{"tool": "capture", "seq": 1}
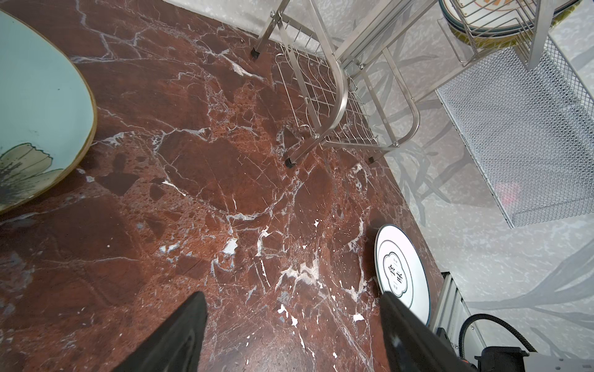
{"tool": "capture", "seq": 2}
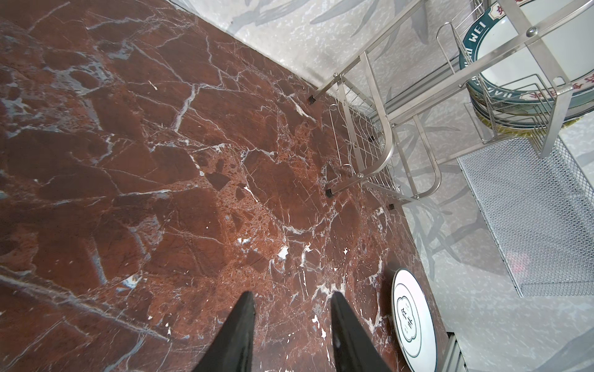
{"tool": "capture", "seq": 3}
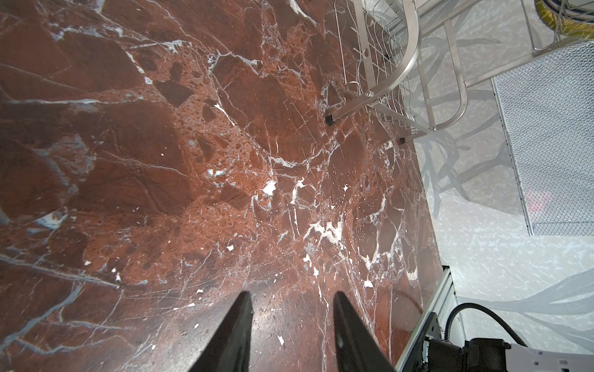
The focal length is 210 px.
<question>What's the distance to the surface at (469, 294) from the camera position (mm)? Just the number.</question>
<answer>637</answer>
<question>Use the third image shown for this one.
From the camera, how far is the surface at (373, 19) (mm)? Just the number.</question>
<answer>574</answer>
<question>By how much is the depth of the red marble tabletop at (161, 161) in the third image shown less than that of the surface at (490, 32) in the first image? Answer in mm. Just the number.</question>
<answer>151</answer>
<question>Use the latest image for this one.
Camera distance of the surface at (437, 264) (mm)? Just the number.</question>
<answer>598</answer>
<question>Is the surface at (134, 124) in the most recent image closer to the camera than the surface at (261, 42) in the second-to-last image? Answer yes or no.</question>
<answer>Yes</answer>
